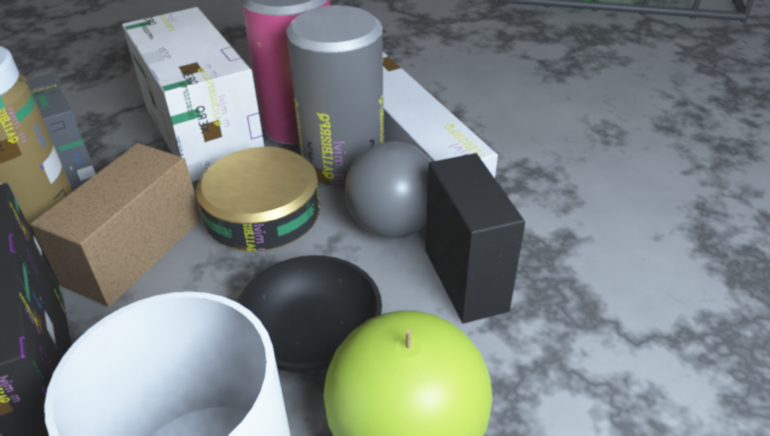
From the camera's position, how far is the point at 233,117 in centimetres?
50.3

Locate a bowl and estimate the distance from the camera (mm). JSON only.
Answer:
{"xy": [310, 308], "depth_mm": 415}

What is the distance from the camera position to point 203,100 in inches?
18.98

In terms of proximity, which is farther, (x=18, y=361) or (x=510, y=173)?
(x=510, y=173)

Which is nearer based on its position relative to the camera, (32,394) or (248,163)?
(32,394)

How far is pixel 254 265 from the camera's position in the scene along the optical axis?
0.45 meters

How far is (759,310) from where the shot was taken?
0.41 m

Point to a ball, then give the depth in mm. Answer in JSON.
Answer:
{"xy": [389, 189], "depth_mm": 422}

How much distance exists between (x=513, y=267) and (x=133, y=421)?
0.22 meters

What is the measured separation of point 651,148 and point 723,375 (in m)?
0.23

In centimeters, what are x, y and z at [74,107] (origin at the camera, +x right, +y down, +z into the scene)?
(-28.6, -10.1, 60.4)

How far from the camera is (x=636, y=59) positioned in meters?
0.66

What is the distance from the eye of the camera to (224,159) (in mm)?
482

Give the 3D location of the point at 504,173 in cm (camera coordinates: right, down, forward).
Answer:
(9.5, -3.6, 52.3)

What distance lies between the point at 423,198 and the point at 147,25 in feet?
0.95

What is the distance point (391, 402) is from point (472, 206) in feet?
0.43

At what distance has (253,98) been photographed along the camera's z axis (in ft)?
1.65

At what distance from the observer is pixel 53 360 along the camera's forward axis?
1.088 ft

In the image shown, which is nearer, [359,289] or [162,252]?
[359,289]
